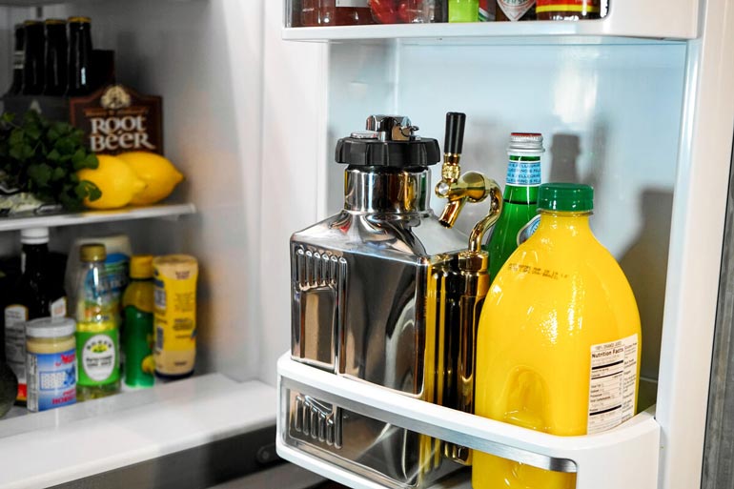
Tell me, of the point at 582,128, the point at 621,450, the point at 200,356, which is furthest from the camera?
the point at 200,356

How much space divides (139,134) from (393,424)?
2.97ft

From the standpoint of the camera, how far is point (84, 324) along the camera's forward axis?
1.38 m

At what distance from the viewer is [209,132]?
1.45 m

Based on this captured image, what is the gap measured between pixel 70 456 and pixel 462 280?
60cm

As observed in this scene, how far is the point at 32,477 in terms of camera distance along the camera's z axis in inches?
39.9

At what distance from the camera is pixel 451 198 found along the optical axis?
2.84ft

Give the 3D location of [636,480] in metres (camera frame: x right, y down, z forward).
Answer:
(0.25, 0.22, 0.77)

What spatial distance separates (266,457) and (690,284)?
725 mm

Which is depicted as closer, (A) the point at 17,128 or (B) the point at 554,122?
(B) the point at 554,122

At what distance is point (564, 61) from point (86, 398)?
0.96 m

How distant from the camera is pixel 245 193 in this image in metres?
1.38

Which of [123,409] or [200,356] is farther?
[200,356]

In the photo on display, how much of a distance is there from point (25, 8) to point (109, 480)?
37.1 inches

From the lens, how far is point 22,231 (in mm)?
1341

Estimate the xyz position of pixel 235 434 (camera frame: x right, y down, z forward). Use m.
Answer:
(-0.19, 0.28, 1.21)

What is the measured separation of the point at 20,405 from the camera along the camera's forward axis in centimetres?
132

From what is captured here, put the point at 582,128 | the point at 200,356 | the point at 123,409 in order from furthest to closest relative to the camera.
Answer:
1. the point at 200,356
2. the point at 123,409
3. the point at 582,128

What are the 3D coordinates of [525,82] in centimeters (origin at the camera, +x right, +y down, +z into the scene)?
(19, -19, 97)

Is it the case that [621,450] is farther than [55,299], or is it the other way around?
[55,299]

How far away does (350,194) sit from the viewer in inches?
34.5

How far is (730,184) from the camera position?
2.58 feet

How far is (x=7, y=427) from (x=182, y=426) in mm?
260
